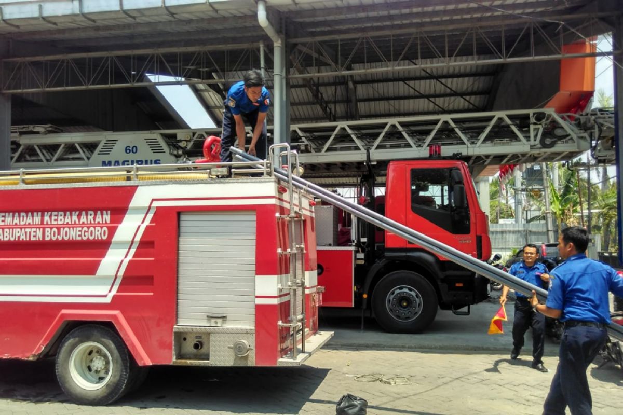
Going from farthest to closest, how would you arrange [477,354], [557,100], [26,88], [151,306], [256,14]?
[26,88], [557,100], [256,14], [477,354], [151,306]

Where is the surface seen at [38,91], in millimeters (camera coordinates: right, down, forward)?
(-7474, -3179, 13047)

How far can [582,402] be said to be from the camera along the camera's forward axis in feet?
11.4

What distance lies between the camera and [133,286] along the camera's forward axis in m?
4.63

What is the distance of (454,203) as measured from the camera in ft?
25.0

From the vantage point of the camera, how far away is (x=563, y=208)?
78.9 feet

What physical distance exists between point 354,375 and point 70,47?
44.1 ft

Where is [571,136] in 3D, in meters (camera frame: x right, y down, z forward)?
(6.36, -1.74, 11.66)

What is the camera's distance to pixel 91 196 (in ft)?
15.7

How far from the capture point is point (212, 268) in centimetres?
457

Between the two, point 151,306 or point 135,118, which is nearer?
point 151,306

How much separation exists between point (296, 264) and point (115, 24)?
29.7ft

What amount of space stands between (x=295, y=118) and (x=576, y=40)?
1114cm

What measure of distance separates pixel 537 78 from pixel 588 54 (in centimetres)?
384

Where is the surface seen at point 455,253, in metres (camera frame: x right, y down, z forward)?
(1.33, 0.42, 4.40)

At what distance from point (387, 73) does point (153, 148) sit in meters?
8.32

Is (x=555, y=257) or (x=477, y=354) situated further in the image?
(x=555, y=257)

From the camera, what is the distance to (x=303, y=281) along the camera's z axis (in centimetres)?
490

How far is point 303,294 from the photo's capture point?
16.2 feet

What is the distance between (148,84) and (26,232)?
8.27 m

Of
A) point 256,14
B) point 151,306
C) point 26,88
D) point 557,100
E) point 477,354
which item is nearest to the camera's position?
point 151,306

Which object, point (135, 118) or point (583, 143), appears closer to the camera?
point (583, 143)

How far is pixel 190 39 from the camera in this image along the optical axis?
12422 millimetres
